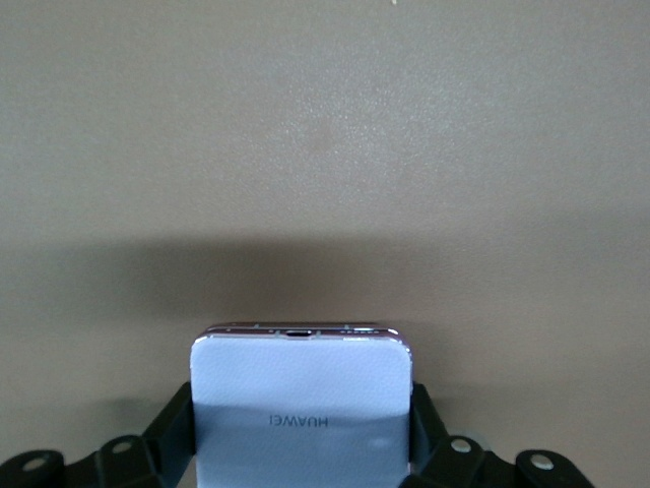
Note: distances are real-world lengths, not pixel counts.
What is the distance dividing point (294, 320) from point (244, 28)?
0.335ft

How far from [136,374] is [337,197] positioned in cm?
9.9

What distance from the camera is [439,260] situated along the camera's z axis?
14.3 cm

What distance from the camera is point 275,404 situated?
127mm

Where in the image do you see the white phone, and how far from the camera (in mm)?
(303, 407), 127 mm

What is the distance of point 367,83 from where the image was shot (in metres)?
0.135

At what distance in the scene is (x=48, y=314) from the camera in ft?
0.462

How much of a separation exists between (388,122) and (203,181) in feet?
0.222

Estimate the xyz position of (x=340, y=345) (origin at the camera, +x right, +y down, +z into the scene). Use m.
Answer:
(0.004, 0.031, 0.126)

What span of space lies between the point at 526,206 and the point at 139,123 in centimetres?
13.9

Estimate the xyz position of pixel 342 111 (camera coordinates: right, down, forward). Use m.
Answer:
(0.005, -0.047, 0.136)

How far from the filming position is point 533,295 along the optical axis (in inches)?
5.74

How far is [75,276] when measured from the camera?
5.48 inches

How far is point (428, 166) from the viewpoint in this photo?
13.9cm

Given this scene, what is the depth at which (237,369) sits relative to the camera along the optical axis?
0.416 ft
